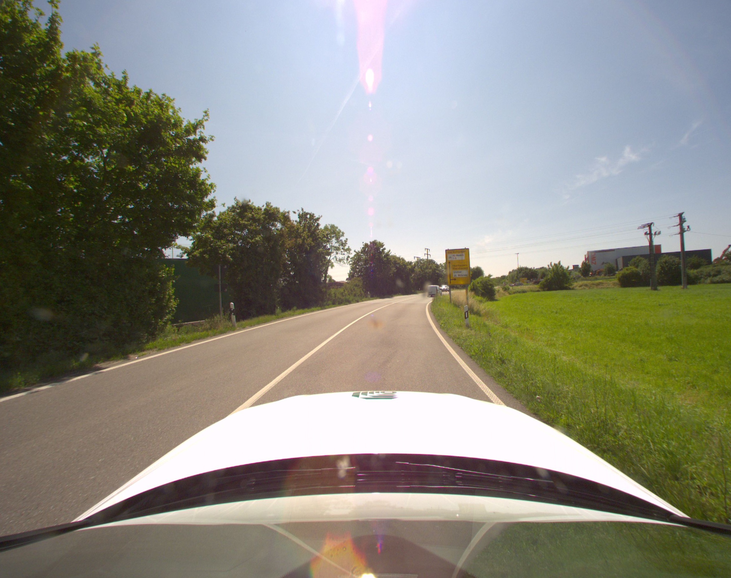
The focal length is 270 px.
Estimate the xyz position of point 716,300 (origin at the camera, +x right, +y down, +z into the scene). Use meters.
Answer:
(33.93, 1.31, 26.82)

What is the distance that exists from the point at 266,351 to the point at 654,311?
27.3 m

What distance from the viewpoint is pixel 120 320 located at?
25.3 feet

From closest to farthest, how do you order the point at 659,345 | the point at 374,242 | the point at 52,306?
the point at 52,306 → the point at 659,345 → the point at 374,242

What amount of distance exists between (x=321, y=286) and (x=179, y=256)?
1511 cm

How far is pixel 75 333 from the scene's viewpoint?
21.9 feet

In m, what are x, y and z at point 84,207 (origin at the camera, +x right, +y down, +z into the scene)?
(-7.63, -2.09, 7.28)

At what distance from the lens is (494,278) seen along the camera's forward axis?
49700mm

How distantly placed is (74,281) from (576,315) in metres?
27.2

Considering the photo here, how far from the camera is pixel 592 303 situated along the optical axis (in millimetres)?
30730

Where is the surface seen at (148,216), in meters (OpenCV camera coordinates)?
(-6.86, -2.17, 8.44)

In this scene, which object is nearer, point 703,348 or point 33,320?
point 33,320

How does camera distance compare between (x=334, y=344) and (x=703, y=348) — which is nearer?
(x=334, y=344)

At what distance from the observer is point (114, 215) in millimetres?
7774

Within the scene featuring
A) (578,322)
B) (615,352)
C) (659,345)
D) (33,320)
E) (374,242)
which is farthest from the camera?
(374,242)

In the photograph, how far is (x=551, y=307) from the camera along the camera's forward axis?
94.9ft

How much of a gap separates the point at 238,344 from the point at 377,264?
33843 mm

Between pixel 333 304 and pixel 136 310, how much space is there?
53.2 ft

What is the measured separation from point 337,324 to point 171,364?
21.8 feet

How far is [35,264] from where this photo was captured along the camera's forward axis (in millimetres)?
6169

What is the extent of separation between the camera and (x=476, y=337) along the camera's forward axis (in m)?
7.07

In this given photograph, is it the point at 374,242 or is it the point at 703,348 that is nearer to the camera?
the point at 703,348

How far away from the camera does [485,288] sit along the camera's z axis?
48175 millimetres
